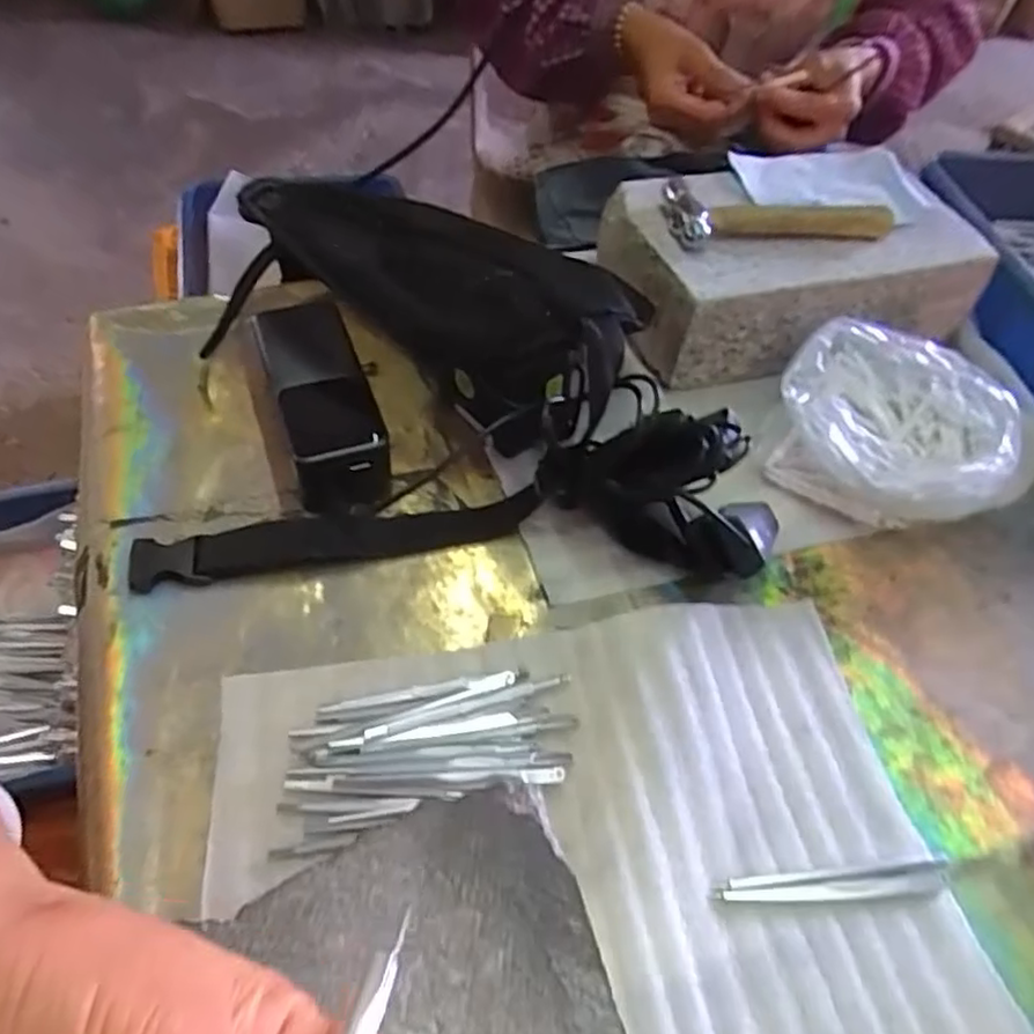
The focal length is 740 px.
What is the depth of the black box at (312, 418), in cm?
44.0
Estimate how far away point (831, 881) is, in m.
0.323
